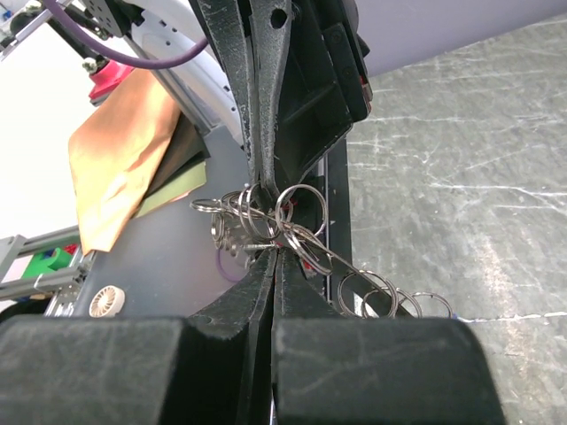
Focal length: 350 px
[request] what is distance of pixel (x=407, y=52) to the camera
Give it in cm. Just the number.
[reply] 68.9
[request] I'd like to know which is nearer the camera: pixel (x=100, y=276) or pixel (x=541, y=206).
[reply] pixel (x=541, y=206)
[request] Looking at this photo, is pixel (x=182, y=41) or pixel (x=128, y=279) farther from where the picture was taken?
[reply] pixel (x=128, y=279)
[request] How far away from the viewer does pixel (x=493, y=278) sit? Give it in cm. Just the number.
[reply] 38.5
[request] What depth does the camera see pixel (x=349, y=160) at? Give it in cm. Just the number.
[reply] 58.7
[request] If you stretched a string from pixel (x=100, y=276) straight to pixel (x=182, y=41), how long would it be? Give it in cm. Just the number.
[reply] 48.7
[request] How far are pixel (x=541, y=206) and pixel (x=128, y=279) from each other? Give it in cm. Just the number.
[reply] 65.1
